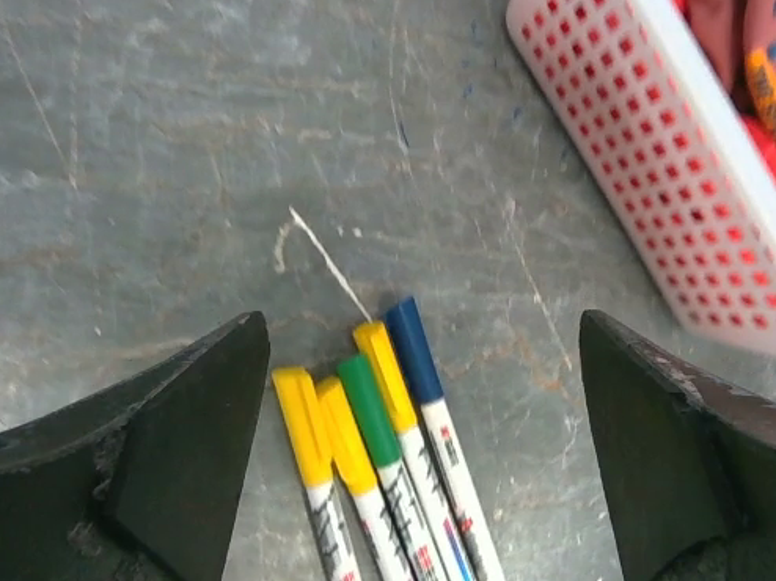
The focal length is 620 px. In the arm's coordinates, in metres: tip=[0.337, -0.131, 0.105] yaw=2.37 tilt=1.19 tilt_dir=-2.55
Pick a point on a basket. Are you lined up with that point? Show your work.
Basket: pixel (657, 138)
Where the gripper would land if lowered straight down: (313, 357)
Offset right in the image ≈ 0.116 m
Offset up in the image ≈ 0.083 m
Image right, in the arm's axes = (cos(yaw), sin(yaw)) = (cos(2.37), sin(2.37)) = (-0.717, 0.697)
Image up, in the arm's axes = (-sin(yaw), cos(yaw)) = (-0.697, -0.717)
Move = offset right · image right + offset up · image up = 0.116 · (-0.717, 0.697) + 0.083 · (-0.697, -0.717) = (-0.141, 0.021) m
New position = tip + move = (0.337, -0.131) + (-0.141, 0.021) = (0.196, -0.110) m
Length of the move = √((-0.141)² + 0.021²) = 0.143 m
Lined up (within 0.02 m)? 0.143 ≥ 0.02, so no
